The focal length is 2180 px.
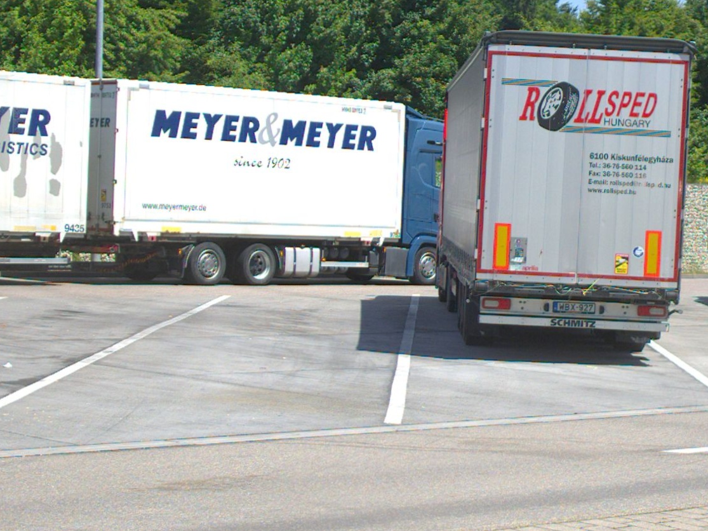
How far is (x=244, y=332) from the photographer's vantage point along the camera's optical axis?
2967 cm

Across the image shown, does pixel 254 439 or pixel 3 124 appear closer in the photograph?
pixel 254 439

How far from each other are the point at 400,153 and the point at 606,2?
25.3 metres

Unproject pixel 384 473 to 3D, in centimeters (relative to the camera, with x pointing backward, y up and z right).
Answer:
(-1461, -139, 20)

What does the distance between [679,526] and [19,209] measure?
31.5m

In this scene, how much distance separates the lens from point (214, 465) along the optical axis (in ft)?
49.8

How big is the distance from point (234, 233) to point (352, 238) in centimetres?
331

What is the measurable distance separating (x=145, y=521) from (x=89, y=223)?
1211 inches

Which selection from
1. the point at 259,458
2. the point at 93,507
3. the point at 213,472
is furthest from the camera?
the point at 259,458

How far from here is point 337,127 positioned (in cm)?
4654

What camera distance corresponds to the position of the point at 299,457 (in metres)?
15.8

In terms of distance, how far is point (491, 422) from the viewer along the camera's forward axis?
761 inches

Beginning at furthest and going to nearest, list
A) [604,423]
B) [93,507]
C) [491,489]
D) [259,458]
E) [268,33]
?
[268,33]
[604,423]
[259,458]
[491,489]
[93,507]

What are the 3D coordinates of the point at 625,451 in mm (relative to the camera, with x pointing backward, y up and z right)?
(-16457, -1401, 2058)

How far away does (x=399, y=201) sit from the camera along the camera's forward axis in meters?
47.9

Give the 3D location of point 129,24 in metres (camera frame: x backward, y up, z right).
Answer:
(-52.28, 5.71, -5.34)

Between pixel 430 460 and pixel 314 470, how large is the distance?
1207mm

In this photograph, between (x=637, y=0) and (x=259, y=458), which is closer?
(x=259, y=458)

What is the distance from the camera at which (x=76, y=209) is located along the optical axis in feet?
138

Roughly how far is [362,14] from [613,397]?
36887mm

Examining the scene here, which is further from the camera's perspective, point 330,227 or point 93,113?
point 330,227

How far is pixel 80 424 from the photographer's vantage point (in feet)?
59.0

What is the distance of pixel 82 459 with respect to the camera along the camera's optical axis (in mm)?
15593
